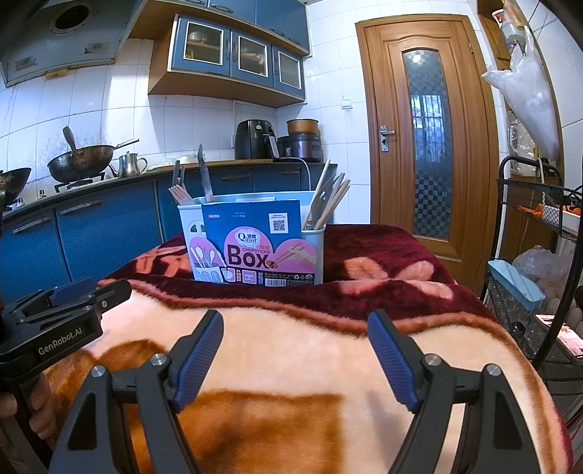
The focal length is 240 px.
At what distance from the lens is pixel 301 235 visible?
0.265 metres

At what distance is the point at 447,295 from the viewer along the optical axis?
223 mm

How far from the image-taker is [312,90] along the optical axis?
1551 millimetres

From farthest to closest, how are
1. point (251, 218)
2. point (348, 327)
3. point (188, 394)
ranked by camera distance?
point (251, 218)
point (348, 327)
point (188, 394)

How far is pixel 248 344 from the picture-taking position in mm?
182

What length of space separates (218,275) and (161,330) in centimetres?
11.7

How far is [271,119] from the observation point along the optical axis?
5.811ft

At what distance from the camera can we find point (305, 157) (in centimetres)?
149.4

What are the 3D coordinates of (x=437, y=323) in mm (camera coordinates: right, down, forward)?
(140, 80, 181)

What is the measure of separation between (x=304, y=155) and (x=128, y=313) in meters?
1.447

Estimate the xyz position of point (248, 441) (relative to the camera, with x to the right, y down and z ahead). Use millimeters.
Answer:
(-25, 115, 93)

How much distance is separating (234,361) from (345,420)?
9.7cm

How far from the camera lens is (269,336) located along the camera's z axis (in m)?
0.191

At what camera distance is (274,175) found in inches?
46.32

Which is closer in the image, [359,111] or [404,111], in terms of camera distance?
[404,111]

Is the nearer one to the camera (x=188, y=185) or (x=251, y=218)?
(x=251, y=218)

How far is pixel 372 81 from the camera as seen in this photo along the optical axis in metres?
1.266

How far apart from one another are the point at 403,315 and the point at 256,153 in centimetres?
127.3

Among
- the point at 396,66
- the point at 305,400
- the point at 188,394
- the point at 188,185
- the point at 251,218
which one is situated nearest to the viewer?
the point at 188,394

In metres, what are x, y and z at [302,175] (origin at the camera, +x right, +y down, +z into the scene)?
(0.065, -0.367, 1.361)

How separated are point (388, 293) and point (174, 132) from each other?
141.3cm

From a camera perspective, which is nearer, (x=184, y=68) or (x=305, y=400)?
(x=305, y=400)

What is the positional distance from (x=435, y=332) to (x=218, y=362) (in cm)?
18.9
